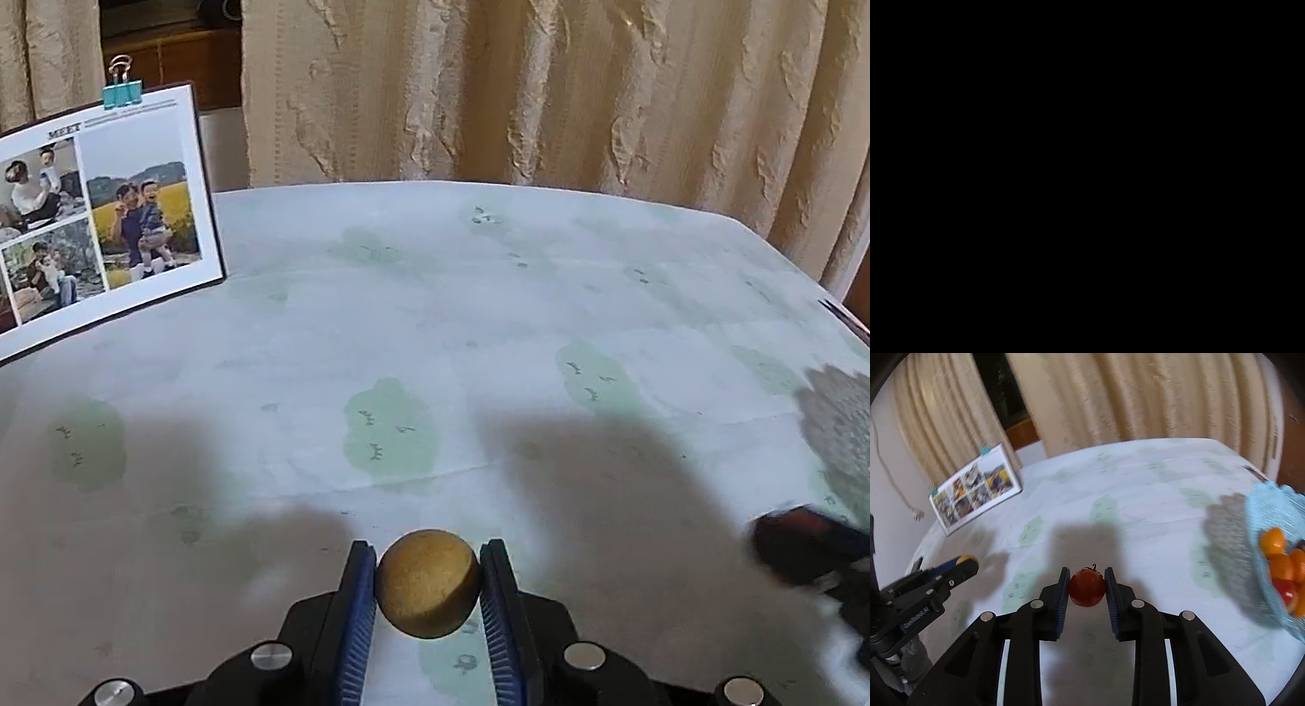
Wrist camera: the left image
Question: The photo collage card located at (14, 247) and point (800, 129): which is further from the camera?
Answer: point (800, 129)

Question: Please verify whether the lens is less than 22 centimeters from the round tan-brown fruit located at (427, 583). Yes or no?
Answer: yes

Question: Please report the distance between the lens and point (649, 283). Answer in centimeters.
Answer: about 40.0 centimeters

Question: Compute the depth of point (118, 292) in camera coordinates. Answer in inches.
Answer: about 11.9 inches

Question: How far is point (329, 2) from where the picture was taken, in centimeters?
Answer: about 52.7 centimeters

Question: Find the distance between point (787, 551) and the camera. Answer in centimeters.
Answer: about 13.3 centimeters

